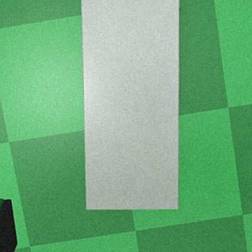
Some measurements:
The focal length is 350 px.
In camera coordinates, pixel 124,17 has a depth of 4.6in.
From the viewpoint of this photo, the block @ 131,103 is 4.7in away.
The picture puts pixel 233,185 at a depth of 5.8in.
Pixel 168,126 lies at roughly 4.7in from the camera.
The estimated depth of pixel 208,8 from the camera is 5.5in.
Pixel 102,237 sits 6.0in from the camera.
